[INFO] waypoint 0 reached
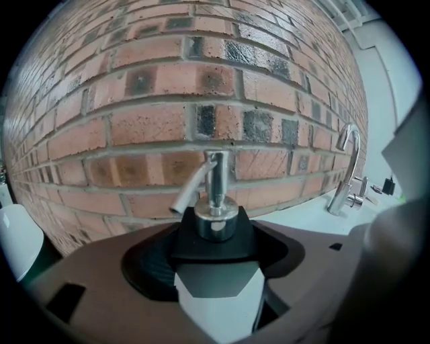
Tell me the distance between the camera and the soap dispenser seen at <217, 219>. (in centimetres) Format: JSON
{"result_cm": 7.9}
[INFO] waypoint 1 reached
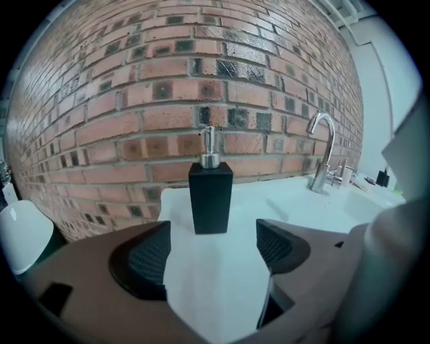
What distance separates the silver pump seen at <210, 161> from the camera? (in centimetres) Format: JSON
{"result_cm": 15.0}
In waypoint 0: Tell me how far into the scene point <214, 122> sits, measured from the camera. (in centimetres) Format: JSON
{"result_cm": 13.0}
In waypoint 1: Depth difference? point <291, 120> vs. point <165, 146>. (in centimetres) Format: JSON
{"result_cm": 3.5}
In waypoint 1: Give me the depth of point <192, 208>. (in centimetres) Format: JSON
{"result_cm": 15.3}
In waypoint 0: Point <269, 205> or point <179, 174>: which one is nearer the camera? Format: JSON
{"result": "point <179, 174>"}
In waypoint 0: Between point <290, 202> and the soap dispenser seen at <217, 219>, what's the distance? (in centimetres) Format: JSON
{"result_cm": 23.3}
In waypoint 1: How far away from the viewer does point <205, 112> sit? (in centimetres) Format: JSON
{"result_cm": 20.8}
